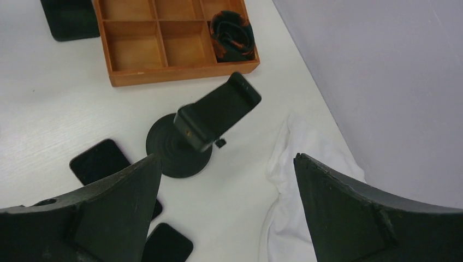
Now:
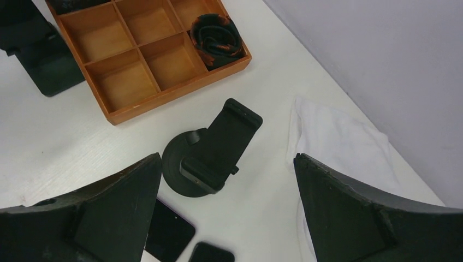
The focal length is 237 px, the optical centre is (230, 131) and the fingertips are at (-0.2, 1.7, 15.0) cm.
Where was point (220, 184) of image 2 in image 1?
[209, 140]
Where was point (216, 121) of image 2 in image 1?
[218, 88]
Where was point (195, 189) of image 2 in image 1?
[173, 168]
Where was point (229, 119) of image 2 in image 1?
[230, 90]
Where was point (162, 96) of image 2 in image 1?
[168, 71]
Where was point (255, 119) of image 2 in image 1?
[255, 95]
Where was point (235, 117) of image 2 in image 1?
[236, 90]
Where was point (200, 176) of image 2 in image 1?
[192, 125]
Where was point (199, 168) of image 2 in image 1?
[194, 119]
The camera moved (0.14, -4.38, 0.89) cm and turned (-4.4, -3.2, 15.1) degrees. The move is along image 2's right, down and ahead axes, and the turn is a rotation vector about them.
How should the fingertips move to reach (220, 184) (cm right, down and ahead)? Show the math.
Same point in image 1: (209, 140)
Lens distortion: small
Corrected for the turn = (209, 140) rotated by (4.4, 3.2, -15.1) degrees = (223, 125)
Disparity in y = 125 - 184 = -59 px
Pixels from centre = 125 - 131 = -6 px
Depth = (focal length · move down - pixels from centre · move ahead) / disparity = (237 · (-4.38) - (-6) · 0.89) / (-59) = (-1038.06 - (-5.34)) / (-59) = -1032.72 / (-59) = 17.5 cm
Right of the camera = (x - centre x) · depth / focal length = (220 - 230) · 17.5 / 237 = -0.7 cm
Down from the camera = (y - centre y) · depth / focal length = (184 - 131) · 17.5 / 237 = 3.9 cm
From the fingertips = (right, down, depth) - fingertips = (-0.7, 3.9, 17.5) - (-0.2, 1.7, 15.0) = (-0.5, 2.2, 2.5) cm
Between the fingers? no
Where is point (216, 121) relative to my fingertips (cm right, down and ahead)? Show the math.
Same point in image 1: (218, 88)
Lens distortion: small
Corrected for the turn = (218, 88) rotated by (4.4, 3.2, -15.1) degrees = (218, 72)
Disparity in y = 72 - 121 = -49 px
Pixels from centre = 72 - 131 = -59 px
Depth = (focal length · move down - pixels from centre · move ahead) / disparity = (237 · (-4.38) - (-59) · 0.89) / (-49) = (-1038.06 - (-52.51)) / (-49) = -985.55 / (-49) = 20.1 cm
Right of the camera = (x - centre x) · depth / focal length = (216 - 230) · 20.1 / 237 = -1.2 cm
Down from the camera = (y - centre y) · depth / focal length = (121 - 131) · 20.1 / 237 = -0.8 cm
From the fingertips = (right, down, depth) - fingertips = (-1.2, -0.8, 20.1) - (-0.2, 1.7, 15.0) = (-1.0, -2.5, 5.1) cm
Between the fingers? no
